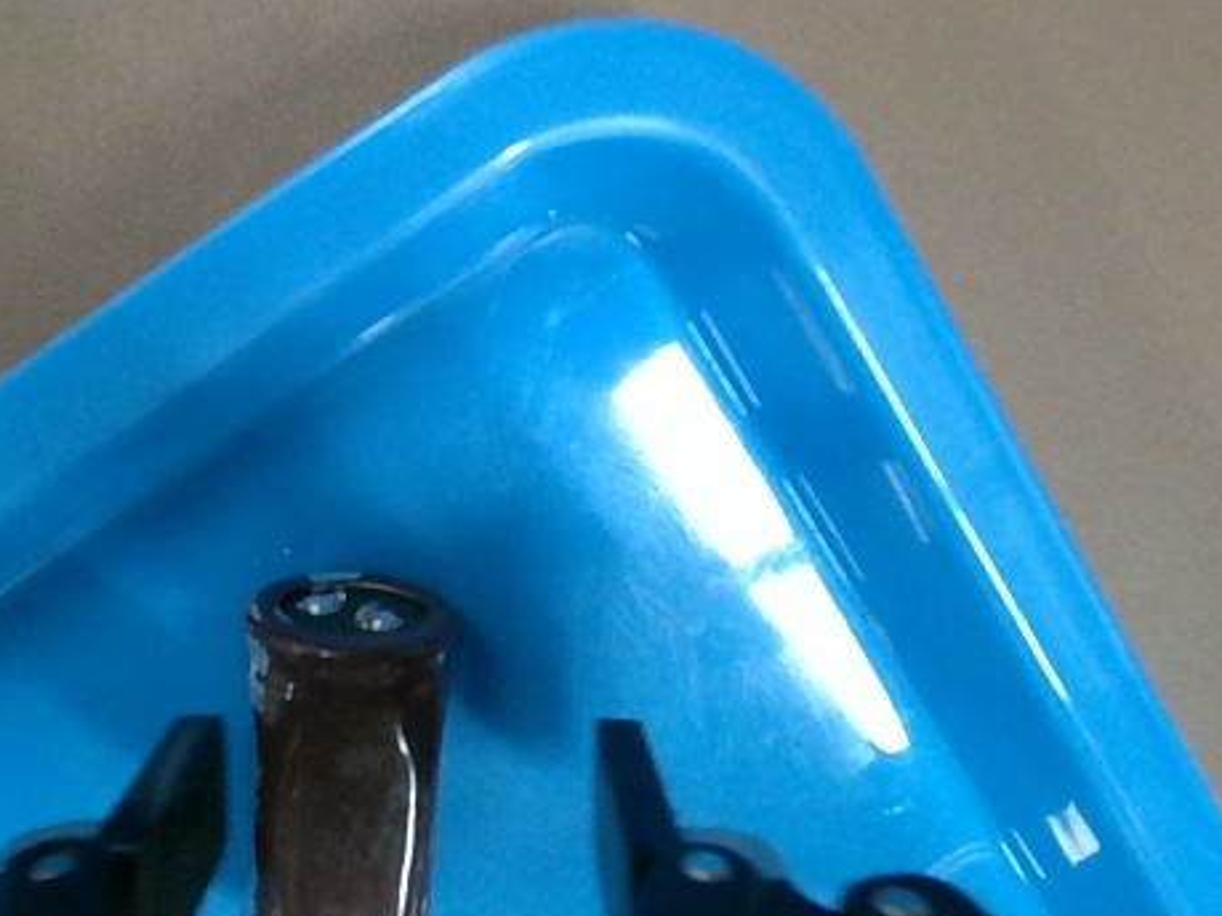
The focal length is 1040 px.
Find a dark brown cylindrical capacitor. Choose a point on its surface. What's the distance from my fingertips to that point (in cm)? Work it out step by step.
Where the fingertips would meet: at (407, 803), depth ≈ 16.4 cm
Dark brown cylindrical capacitor: at (347, 648), depth ≈ 13.0 cm
Ahead = object depth - fingertip depth = 13.0 - 16.4 = -3.4 cm
Right of the fingertips ≈ -0.5 cm
Down from the fingertips ≈ -3.3 cm
Total distance = √(ahead² + right² + down²) = √((-3.4)² + (-0.5)² + (-3.3)²) = 4.8 cm
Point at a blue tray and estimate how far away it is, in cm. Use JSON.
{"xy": [589, 355], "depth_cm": 15.2}
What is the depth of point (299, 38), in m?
0.15
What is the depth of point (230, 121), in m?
0.15
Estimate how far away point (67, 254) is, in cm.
15.1
